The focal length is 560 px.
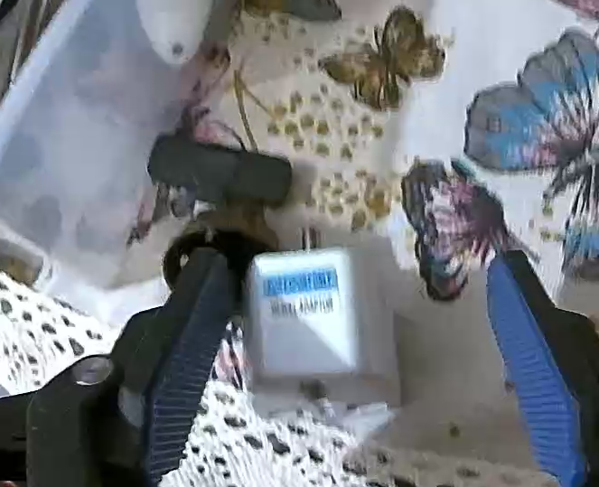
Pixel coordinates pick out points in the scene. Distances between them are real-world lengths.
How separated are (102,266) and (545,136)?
0.463ft

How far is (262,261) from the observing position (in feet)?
0.388

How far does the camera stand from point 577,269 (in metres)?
0.140

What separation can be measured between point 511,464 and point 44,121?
0.442 feet

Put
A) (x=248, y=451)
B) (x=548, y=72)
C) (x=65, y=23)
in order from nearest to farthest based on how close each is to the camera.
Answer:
(x=65, y=23), (x=248, y=451), (x=548, y=72)

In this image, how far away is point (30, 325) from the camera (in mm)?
160

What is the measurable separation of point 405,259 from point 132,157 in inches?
3.42

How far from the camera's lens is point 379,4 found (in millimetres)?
193

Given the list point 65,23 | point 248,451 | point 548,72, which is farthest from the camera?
point 548,72

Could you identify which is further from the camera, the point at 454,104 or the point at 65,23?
the point at 454,104

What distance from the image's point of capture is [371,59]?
18.3cm

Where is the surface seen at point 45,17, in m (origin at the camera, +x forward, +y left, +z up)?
(0.209, 0.112, 0.091)

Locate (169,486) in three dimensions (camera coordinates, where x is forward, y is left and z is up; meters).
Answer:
(0.132, 0.034, -0.064)

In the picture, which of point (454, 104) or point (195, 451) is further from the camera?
point (454, 104)

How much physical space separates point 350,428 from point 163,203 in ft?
0.292

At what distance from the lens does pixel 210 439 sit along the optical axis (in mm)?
139

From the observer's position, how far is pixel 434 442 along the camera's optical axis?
0.128 meters

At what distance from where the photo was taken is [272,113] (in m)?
0.180

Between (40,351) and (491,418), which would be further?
(40,351)

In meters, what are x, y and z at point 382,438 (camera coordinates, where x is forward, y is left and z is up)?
(0.131, -0.019, -0.049)

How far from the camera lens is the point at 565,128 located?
0.160m

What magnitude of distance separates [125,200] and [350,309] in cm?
8.9
